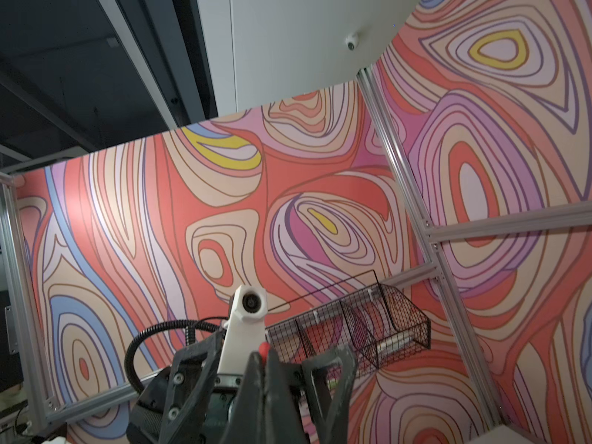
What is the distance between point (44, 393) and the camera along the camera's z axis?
1.578 feet

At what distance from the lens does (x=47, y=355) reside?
0.504 metres

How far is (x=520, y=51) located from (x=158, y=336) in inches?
34.95

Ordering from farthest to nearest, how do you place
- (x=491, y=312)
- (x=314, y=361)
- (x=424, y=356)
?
(x=424, y=356) > (x=491, y=312) > (x=314, y=361)

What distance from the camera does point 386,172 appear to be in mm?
755

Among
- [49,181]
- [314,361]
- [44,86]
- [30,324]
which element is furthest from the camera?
[44,86]

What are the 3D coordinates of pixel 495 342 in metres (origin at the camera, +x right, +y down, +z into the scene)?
(0.483, 0.275, 0.677)

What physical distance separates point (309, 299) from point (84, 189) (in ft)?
2.058

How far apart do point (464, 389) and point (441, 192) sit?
19.41 inches

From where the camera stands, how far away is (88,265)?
1.791ft

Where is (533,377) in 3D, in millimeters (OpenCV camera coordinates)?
(516, 320, 618)

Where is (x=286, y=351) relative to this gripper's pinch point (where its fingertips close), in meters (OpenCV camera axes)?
(-0.018, 0.244, 0.514)

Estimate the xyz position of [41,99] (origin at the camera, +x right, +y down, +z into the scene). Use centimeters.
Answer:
(-219.1, -98.8, 187.3)

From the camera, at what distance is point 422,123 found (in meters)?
0.675

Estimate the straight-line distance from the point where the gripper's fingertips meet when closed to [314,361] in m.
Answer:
0.173

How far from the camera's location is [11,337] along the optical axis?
1.772 feet

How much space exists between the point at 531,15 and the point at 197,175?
2.267 ft

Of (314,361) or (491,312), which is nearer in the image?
(314,361)

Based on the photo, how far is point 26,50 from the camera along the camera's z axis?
5.121 feet

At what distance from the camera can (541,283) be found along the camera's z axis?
21.81 inches

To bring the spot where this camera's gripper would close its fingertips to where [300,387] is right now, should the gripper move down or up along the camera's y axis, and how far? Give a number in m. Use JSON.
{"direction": "down", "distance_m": 0.095}

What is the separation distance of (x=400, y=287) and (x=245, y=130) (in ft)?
1.908

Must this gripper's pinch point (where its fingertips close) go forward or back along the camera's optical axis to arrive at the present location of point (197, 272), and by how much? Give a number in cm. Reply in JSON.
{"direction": "forward", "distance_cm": 50.6}

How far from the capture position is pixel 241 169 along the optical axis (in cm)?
65.9

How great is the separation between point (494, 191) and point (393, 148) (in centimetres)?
26.1

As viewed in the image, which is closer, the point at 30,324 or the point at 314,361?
the point at 314,361
